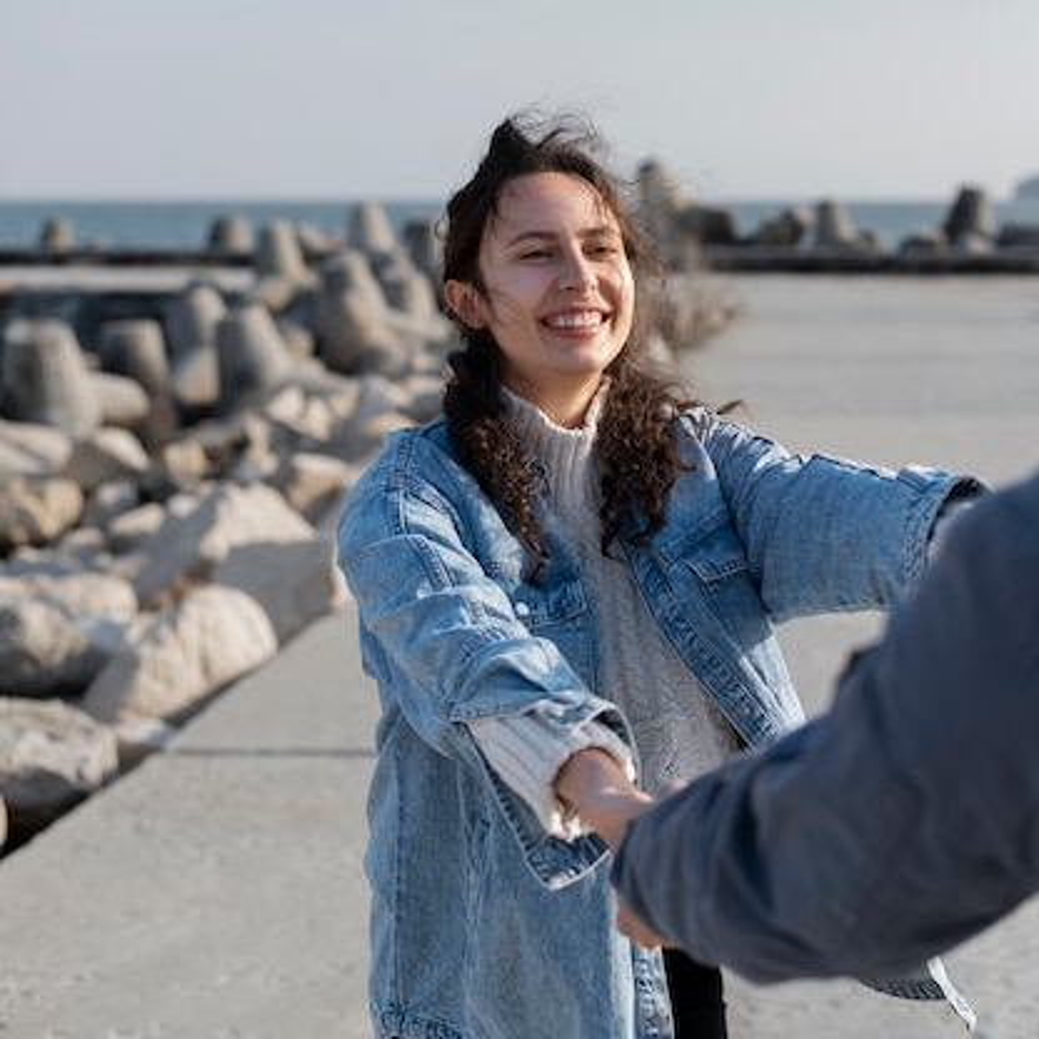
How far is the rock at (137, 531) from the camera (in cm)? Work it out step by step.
Edge pixels: (105, 538), (165, 514)
True span ≈ 31.8 cm
Span in the image = sqrt((165 - 105)^2 + (538 - 514)^2) = 65 px
Focal length ≈ 2240 px
Depth = focal length * true span / span in the image = 2240 * 31.8 / 65 = 1095.9 cm
